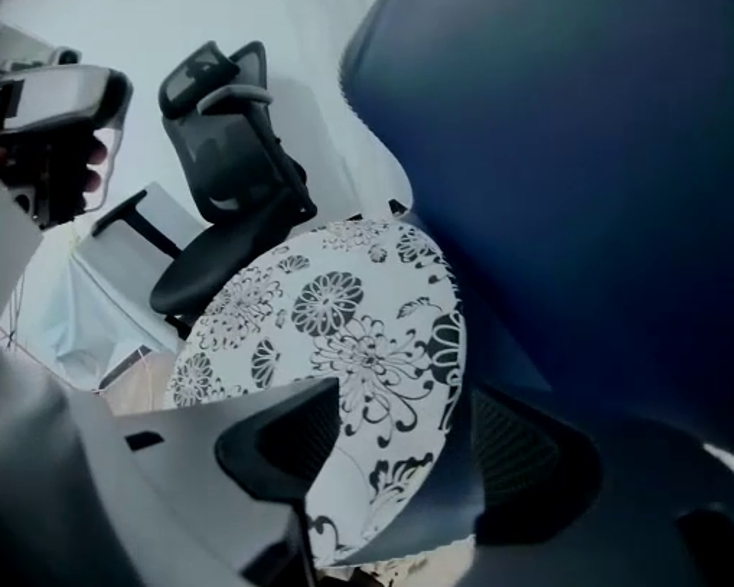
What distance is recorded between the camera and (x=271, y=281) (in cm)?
31.8

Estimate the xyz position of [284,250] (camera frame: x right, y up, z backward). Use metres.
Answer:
(-0.142, 0.072, -0.362)

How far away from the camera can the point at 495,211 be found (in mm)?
131

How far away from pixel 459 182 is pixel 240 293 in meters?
0.34

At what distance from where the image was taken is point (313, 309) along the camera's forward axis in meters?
0.25

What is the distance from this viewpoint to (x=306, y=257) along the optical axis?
324 mm

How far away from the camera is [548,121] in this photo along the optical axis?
0.06 metres

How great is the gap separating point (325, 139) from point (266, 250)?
2.569ft

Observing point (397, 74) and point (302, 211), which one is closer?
point (397, 74)

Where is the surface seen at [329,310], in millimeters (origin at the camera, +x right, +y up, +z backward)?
(-41, -19, -236)

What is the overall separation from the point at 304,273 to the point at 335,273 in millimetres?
56

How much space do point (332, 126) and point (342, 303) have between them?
0.64 m

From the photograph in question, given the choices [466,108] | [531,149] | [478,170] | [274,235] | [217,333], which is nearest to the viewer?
[531,149]

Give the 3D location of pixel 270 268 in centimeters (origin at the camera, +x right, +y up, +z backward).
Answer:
(-15.8, 3.8, -34.3)

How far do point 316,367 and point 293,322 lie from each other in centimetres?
7.3

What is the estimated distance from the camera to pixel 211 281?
0.46 meters

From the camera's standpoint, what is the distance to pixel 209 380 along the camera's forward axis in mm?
238

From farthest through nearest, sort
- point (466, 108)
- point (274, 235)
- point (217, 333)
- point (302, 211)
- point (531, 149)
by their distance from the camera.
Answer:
point (302, 211) → point (274, 235) → point (217, 333) → point (466, 108) → point (531, 149)

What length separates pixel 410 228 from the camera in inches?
9.64

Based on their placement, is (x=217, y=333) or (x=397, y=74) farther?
(x=217, y=333)

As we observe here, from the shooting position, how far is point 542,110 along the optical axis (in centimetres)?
5.7

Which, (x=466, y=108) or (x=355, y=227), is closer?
(x=466, y=108)

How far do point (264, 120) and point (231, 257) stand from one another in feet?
1.10
